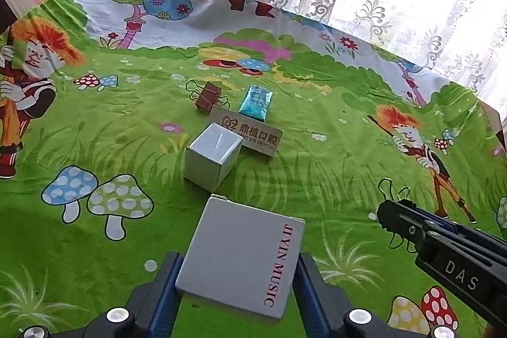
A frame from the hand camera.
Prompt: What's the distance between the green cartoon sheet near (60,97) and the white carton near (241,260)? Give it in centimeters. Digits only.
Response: 33.3

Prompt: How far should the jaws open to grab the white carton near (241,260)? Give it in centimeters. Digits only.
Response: 4.0

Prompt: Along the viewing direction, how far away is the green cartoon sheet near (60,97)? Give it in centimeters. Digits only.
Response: 31.2

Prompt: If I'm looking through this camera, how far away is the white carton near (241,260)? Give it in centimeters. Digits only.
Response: 10.4

